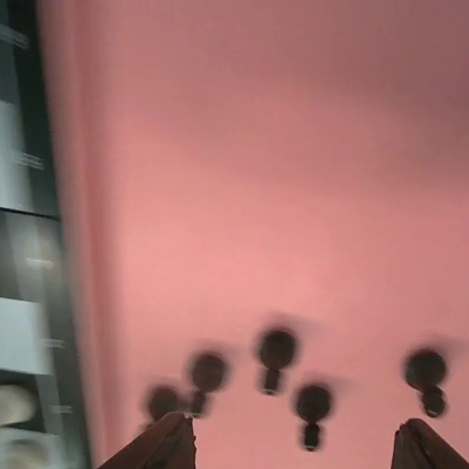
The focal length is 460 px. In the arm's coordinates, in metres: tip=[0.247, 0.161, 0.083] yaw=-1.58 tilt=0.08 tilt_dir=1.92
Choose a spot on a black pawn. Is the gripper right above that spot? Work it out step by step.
Black pawn: at (277, 347)
Going straight down, the gripper lands at: (314, 287)
Gap right in the picture: about -0.012 m
Gap up in the picture: about -0.022 m
Picture right, in the arm's axes = (cos(yaw), sin(yaw)) = (cos(-1.58), sin(-1.58)) = (-0.009, -1.000)
Picture up, in the arm's axes = (-sin(yaw), cos(yaw)) = (1.000, -0.009)
Move = gap right * picture right + gap up * picture up = -0.012 * (-0.009, -1.000) + (-0.022) * (1.000, -0.009) = (-0.022, 0.012) m
Target = tip + move = (0.247, 0.161) + (-0.022, 0.012) = (0.225, 0.173) m
Length of the move = sqrt((-0.022)^2 + 0.012^2) = 0.025 m
Lined up (within 0.02 m)? 0.025 >= 0.02, so no
